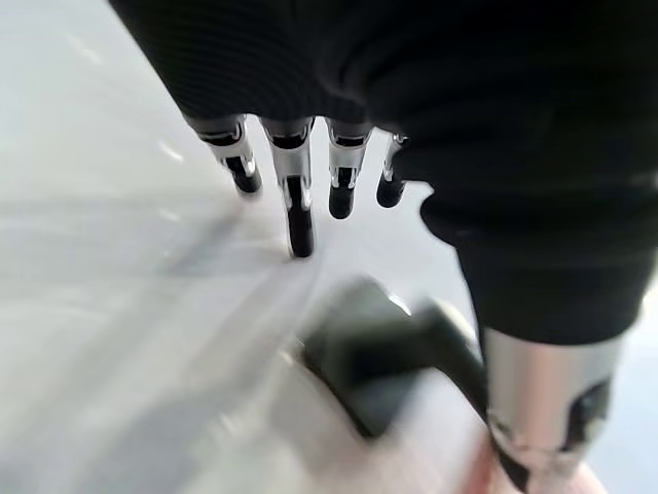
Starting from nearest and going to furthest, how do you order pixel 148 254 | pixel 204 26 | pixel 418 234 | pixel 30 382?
1. pixel 204 26
2. pixel 30 382
3. pixel 148 254
4. pixel 418 234

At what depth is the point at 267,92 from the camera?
0.079 m

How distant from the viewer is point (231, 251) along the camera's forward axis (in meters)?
0.192

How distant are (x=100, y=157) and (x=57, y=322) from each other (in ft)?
0.304

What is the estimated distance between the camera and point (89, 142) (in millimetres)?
180

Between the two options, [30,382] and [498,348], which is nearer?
[498,348]

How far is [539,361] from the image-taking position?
0.077 metres

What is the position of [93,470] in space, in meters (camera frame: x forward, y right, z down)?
(0.131, -0.099, 0.084)

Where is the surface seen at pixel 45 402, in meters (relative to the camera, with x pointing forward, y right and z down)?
(0.132, -0.120, 0.057)

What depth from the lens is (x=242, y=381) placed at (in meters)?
0.167

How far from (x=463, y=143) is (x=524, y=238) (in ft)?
0.070

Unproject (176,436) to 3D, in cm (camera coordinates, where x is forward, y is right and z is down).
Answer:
(14.7, -7.3, 7.8)

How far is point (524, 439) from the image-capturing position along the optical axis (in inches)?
3.73

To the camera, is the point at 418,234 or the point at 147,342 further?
the point at 418,234

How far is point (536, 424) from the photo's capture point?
0.292 ft

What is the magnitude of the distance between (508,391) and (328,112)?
9.0cm

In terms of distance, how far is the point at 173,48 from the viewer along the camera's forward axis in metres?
0.071

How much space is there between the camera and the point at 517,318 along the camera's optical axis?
0.243 feet

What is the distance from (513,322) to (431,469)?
0.529 feet

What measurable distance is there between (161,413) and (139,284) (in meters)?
0.063

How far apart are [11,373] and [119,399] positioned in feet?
0.138

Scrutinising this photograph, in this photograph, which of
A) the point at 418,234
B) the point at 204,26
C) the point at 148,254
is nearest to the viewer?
the point at 204,26

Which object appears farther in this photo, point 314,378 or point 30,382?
point 314,378
